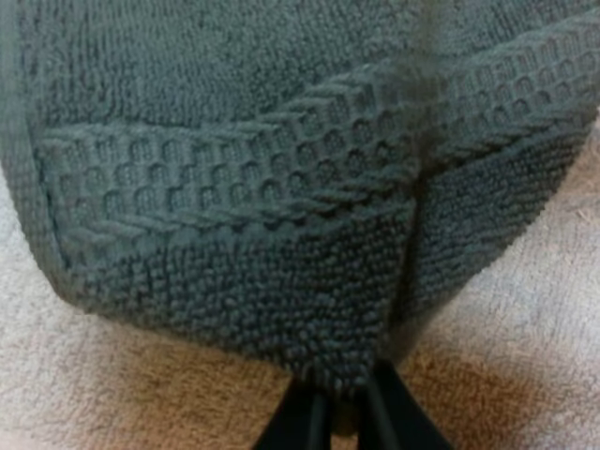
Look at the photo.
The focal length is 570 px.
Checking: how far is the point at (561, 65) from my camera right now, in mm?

134 mm

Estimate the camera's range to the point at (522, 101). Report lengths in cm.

13.1 cm

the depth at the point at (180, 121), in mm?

120 mm

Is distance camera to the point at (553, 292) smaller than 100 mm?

no

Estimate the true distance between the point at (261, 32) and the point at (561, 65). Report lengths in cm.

7.0 cm

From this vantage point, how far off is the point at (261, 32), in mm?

127 mm

